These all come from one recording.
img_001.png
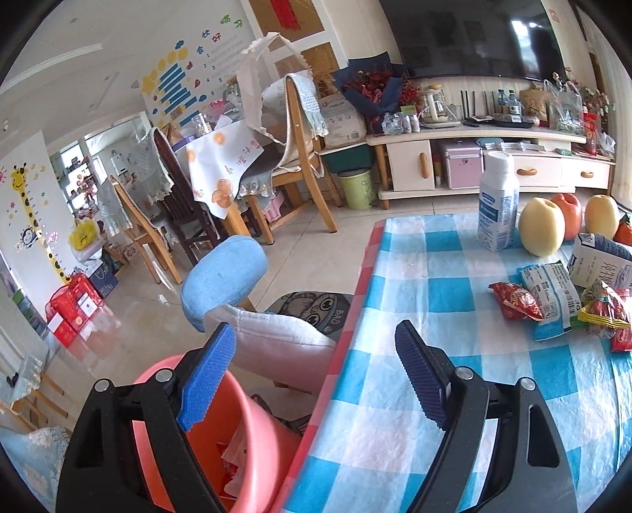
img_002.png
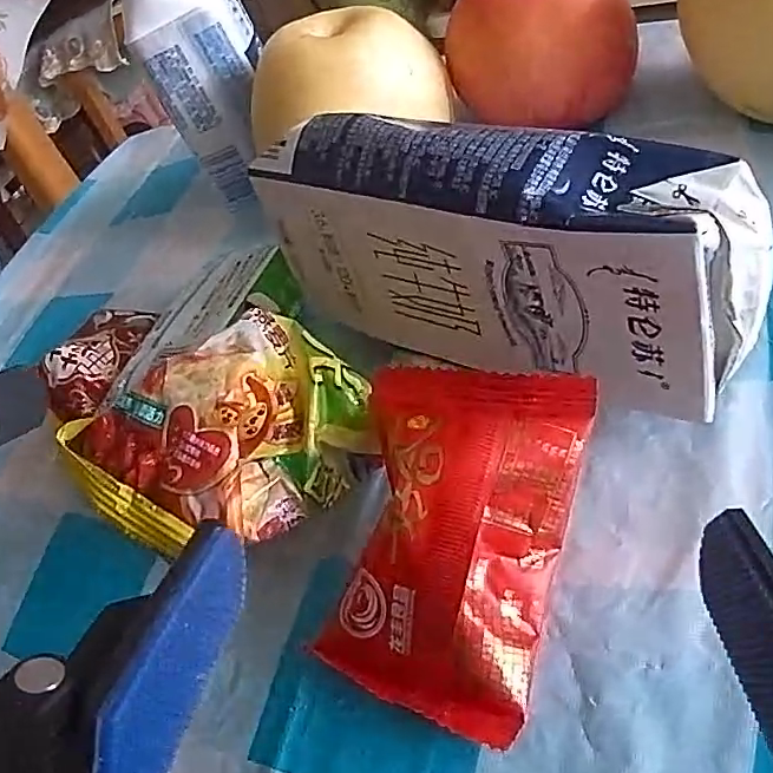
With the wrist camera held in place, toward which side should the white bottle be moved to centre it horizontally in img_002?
Right.
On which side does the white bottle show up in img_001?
Right.
